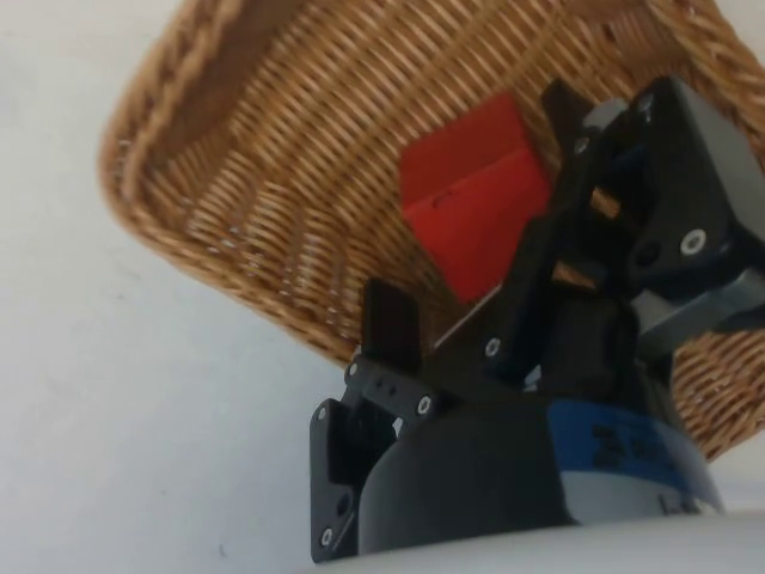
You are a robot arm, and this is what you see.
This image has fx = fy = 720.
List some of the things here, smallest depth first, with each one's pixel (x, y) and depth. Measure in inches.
red box: [470, 188]; 9.8 in
brown wicker basket: [256, 147]; 11.9 in

